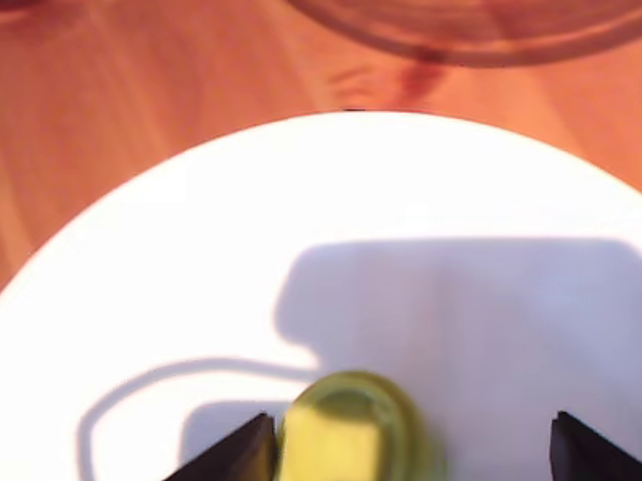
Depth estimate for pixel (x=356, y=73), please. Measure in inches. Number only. 8.1
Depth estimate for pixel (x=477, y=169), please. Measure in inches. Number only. 6.6
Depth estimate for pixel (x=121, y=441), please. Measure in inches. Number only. 7.0
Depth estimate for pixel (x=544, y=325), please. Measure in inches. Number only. 6.3
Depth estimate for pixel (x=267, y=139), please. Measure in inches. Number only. 7.1
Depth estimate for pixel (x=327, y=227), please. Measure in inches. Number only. 7.1
